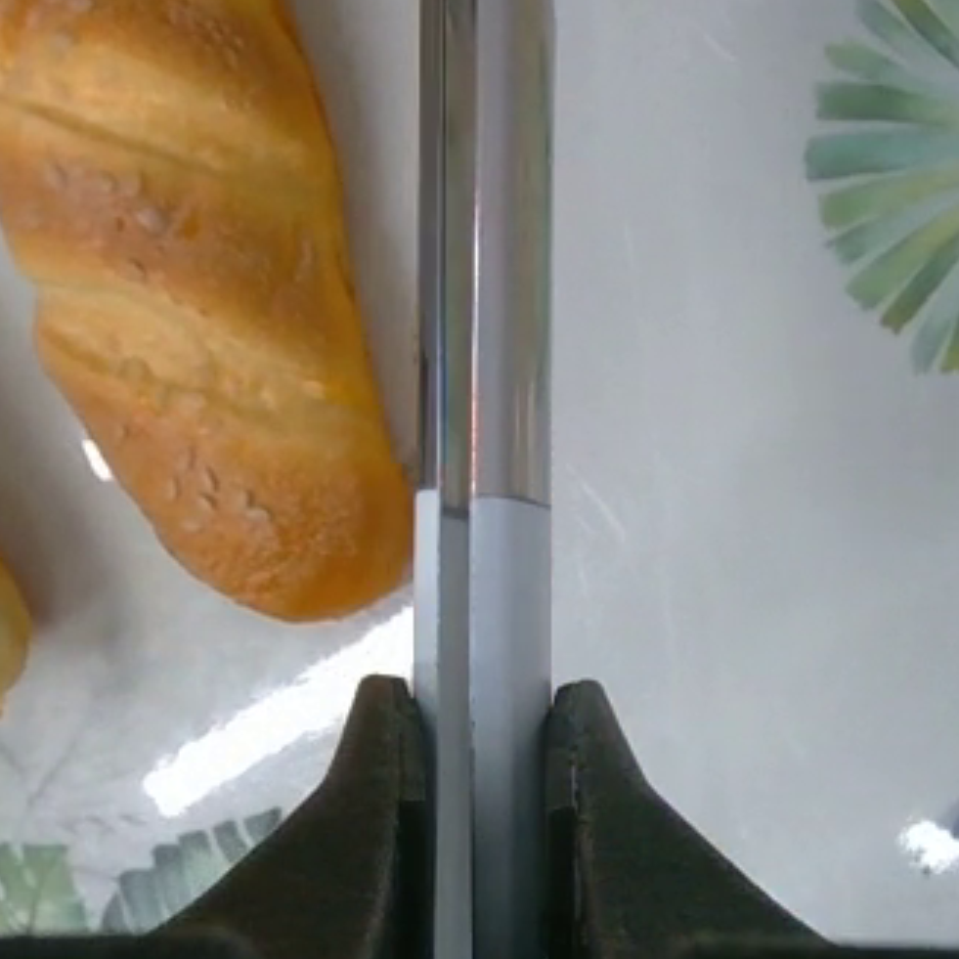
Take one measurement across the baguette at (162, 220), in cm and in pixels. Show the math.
Physical size ~ 5.8 cm
Edges: (21, 269), (338, 161)
Size in pixels = sqrt((338 - 21)**2 + (269 - 161)**2) = 335 px
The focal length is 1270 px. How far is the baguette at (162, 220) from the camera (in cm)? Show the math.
Depth = focal length * physical size / size in pixels = 1270 * 5.8 / 335 = 22.0 cm
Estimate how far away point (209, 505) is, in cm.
21.7
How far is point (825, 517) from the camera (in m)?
0.221
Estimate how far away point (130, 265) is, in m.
0.211
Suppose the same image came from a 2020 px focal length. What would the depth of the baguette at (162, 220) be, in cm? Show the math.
Depth = focal length * physical size / size in pixels = 2020 * 5.8 / 335 = 35.0 cm
